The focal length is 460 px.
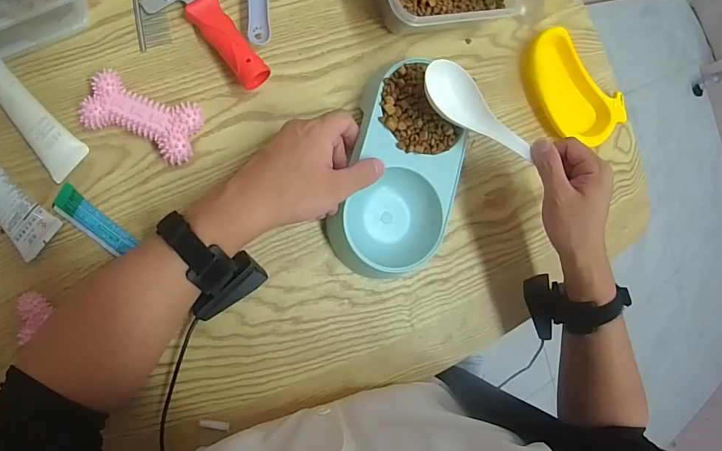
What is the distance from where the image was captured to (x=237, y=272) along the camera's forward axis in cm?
37.5

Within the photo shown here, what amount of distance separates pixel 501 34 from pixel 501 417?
46.0cm

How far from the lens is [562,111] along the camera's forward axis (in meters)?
0.521

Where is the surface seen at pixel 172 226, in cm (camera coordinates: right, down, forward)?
(-14.2, 0.5, 32.7)

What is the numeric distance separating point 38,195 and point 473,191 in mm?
443

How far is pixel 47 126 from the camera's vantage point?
0.340 m

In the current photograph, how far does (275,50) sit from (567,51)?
0.370m

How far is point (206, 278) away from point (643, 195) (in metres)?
0.584

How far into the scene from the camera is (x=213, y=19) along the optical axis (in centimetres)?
38.7

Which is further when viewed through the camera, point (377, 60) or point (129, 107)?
point (377, 60)

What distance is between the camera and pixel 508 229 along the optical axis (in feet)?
1.647

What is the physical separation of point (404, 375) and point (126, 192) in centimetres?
32.8

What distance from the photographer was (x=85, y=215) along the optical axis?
363 mm

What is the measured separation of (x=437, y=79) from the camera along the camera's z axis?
0.390m

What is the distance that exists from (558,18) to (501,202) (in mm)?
278

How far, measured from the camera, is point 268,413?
1.386ft

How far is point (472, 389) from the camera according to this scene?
519mm

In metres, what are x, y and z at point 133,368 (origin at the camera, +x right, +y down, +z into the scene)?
(-0.172, 0.120, 0.313)

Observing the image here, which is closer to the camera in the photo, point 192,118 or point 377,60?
point 192,118

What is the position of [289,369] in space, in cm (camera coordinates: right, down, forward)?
(-6.7, 14.2, 42.7)
